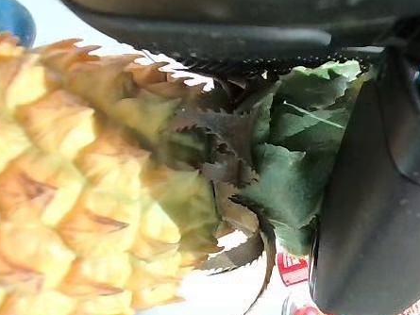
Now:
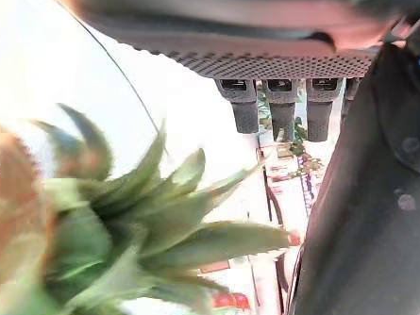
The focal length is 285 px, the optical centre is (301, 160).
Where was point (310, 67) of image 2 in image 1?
moved
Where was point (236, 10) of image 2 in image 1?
moved
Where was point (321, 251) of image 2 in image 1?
on the gripper
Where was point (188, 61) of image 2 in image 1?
on the gripper
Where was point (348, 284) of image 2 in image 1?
on the gripper
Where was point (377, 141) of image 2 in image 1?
on the gripper
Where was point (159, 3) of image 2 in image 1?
on the gripper
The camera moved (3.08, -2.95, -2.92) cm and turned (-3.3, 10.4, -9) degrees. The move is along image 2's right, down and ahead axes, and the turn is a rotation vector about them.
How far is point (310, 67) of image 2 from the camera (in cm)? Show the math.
Same point in image 1: it moved, so can't triangulate
Estimated depth: about 8.4 cm
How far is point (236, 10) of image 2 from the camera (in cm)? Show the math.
Same point in image 1: it moved, so can't triangulate
Estimated depth: about 5.0 cm
